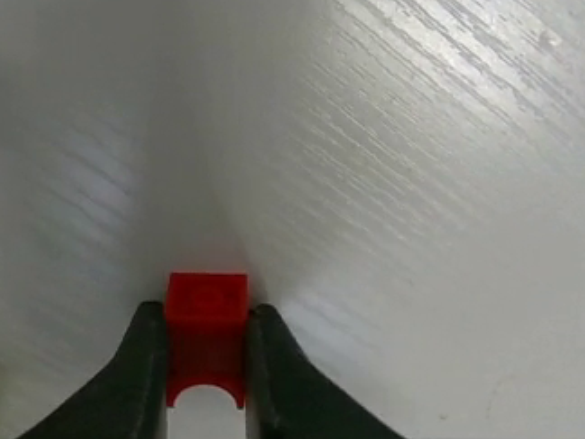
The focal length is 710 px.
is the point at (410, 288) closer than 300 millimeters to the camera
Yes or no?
yes

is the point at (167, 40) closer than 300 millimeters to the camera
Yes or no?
yes

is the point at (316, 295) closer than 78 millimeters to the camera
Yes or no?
no

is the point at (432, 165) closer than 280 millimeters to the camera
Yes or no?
yes

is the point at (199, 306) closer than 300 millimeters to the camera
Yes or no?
yes

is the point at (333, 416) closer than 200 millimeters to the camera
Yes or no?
yes

